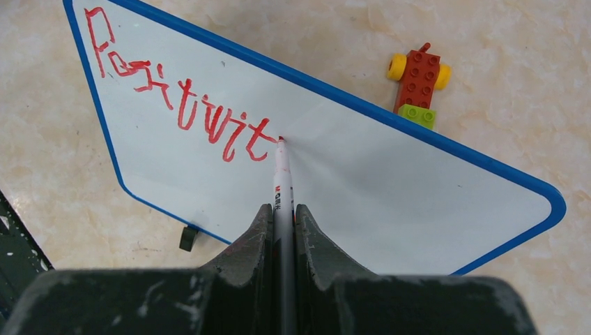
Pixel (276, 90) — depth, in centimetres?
16.6 centimetres
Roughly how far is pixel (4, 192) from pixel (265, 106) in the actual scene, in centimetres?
35.6 centimetres
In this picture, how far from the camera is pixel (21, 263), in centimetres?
33.2 centimetres
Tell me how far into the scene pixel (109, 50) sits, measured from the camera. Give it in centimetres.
18.7 centimetres
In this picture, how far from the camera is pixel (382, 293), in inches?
1.3 inches
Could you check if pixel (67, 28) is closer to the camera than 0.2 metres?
No
